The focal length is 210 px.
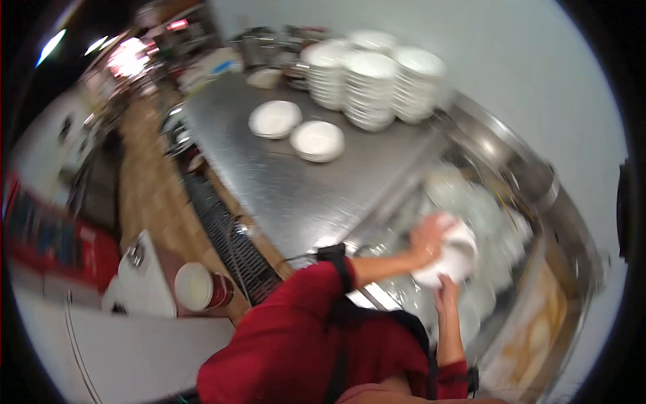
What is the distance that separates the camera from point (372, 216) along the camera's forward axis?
1.759 ft

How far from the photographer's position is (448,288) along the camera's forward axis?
16.31 inches

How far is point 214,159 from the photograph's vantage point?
2.760 ft

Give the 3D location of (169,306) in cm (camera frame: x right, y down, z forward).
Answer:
(-87.5, 56.6, 88.6)

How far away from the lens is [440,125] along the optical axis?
63.9 cm

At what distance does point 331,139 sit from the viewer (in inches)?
25.13

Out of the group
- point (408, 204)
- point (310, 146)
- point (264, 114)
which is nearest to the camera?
point (408, 204)

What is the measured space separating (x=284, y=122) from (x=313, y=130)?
0.471ft

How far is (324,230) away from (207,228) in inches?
55.98

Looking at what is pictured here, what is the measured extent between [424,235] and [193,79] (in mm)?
2436

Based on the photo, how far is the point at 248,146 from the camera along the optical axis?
82.6cm

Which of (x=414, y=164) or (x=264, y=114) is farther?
(x=264, y=114)

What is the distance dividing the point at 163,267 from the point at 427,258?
70.77 inches

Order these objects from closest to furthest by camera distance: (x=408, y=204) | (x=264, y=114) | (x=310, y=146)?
(x=408, y=204), (x=310, y=146), (x=264, y=114)

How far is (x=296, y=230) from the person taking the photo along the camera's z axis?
0.617m

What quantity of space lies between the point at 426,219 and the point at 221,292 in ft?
4.108

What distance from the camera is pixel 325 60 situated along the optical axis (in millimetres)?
593

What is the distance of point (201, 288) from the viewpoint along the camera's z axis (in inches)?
40.54

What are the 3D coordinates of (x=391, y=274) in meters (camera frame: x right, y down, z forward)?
(0.144, 0.125, 0.374)

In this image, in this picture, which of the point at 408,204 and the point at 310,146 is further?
the point at 310,146

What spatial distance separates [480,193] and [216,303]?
1.468 meters

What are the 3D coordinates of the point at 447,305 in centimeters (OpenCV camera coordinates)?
(31.7, 23.3, 39.5)
